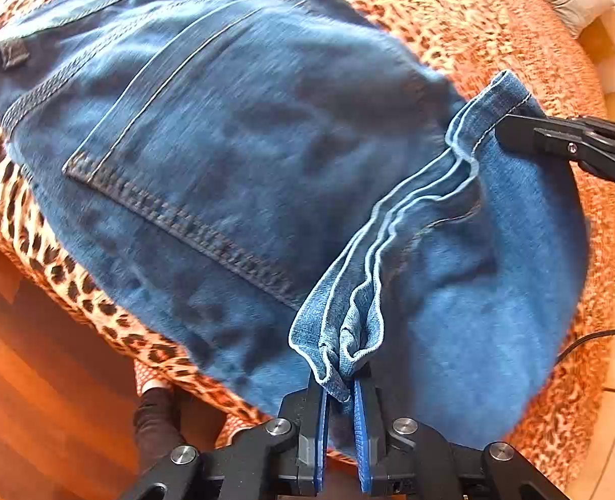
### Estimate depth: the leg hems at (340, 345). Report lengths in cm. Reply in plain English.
The camera is separated from the leg hems at (340, 345) by 9.6 cm.

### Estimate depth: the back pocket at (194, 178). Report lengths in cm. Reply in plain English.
The camera is separated from the back pocket at (194, 178) by 11.8 cm.

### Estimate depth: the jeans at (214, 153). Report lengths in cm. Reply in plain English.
The camera is separated from the jeans at (214, 153) by 12.0 cm.

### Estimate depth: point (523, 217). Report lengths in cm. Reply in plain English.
The camera is separated from point (523, 217) by 14.5 cm.

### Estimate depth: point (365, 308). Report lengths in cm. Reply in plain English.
The camera is separated from point (365, 308) by 10.4 cm.

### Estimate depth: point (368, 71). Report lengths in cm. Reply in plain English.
The camera is separated from point (368, 71) by 14.5 cm.

